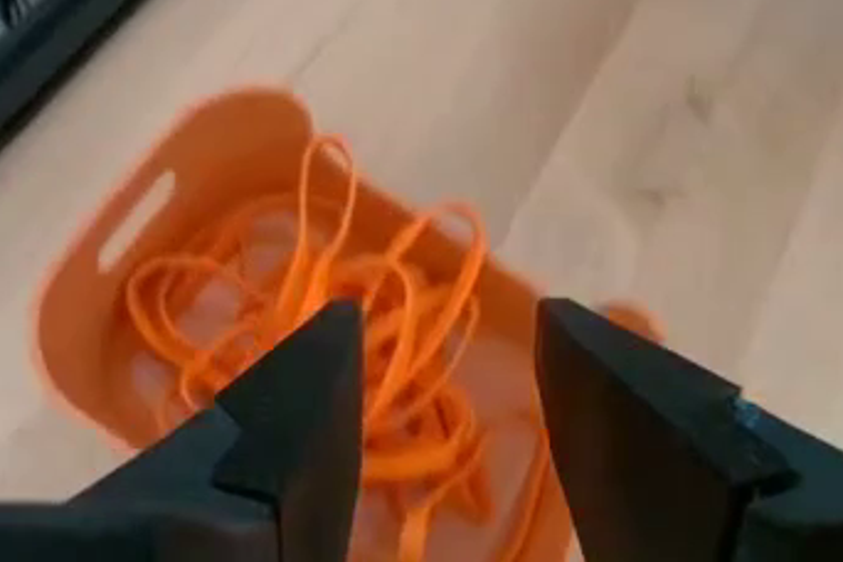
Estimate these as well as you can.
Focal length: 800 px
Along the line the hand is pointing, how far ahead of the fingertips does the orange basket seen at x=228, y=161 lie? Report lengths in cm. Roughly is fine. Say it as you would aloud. Thirteen centimetres
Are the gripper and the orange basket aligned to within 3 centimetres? No
